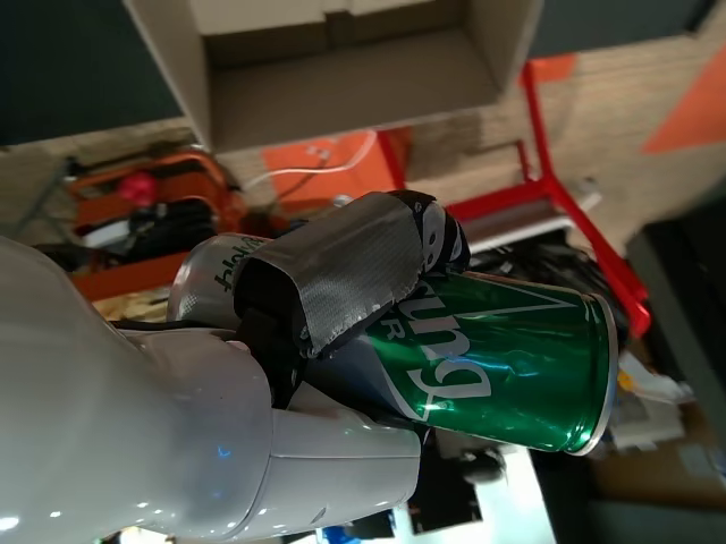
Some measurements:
How far is the spot at pixel (289, 83) from me, looking through this camera (inches)? Just the number.
13.7
From where this photo was taken, how far away is the spot at pixel (342, 71) (inches)? Just the number.
13.9
please estimate depth for the spot at pixel (100, 220)
(Unit: inches) Just the number.
55.0
